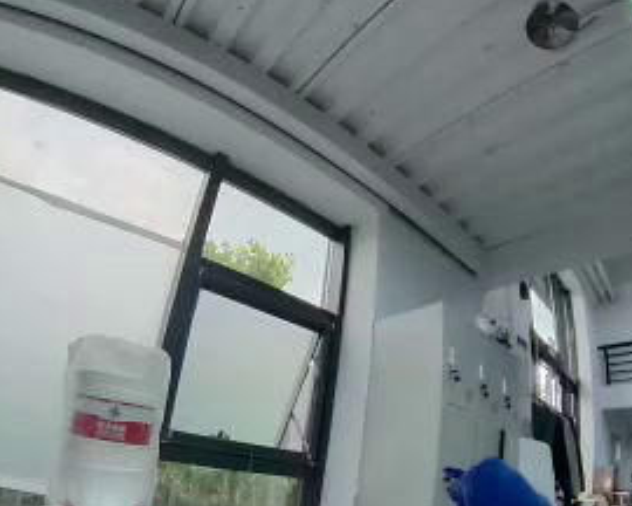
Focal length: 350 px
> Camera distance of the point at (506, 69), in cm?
The point at (506, 69) appears at a camera distance of 170.8 centimetres.
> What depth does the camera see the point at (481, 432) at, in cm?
Measured from the camera, the point at (481, 432) is 144.9 centimetres away.
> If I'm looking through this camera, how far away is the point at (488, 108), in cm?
From the lens, the point at (488, 108) is about 192.8 centimetres away.
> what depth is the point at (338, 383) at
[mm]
In camera coordinates, the point at (338, 383) has a depth of 1819 millimetres.
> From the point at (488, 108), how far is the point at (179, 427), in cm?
From the point at (488, 108) to the point at (179, 427) it is 226.7 centimetres.
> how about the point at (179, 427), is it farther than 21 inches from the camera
yes
